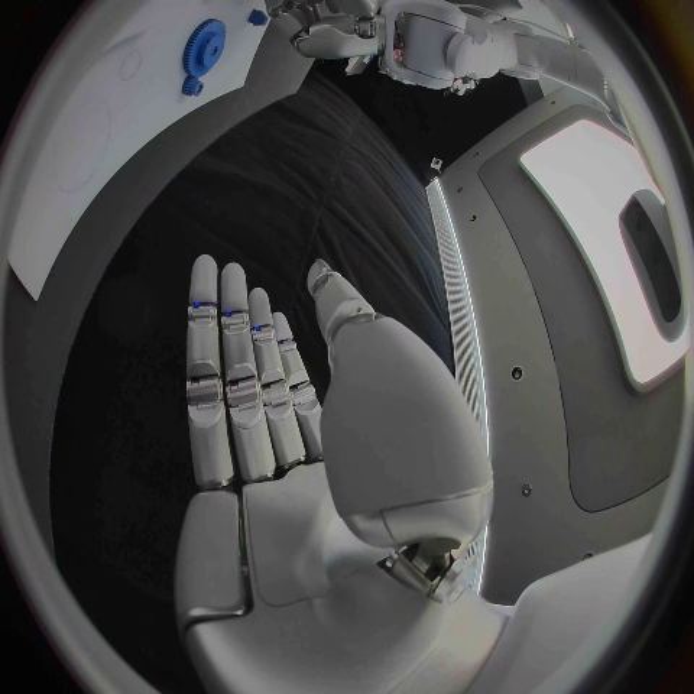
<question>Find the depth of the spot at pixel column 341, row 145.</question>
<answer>~1.10 metres</answer>
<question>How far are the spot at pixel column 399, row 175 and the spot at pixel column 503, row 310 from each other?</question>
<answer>~1.54 metres</answer>
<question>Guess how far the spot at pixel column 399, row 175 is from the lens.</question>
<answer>~1.77 metres</answer>
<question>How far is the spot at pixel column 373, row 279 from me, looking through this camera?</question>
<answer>~1.01 metres</answer>
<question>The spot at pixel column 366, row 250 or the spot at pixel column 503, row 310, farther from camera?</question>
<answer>the spot at pixel column 503, row 310</answer>
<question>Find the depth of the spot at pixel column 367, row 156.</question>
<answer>~1.33 metres</answer>
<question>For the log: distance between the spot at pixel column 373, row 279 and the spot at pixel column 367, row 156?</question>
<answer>~1.05 metres</answer>
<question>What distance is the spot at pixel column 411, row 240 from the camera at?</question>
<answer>~1.52 metres</answer>
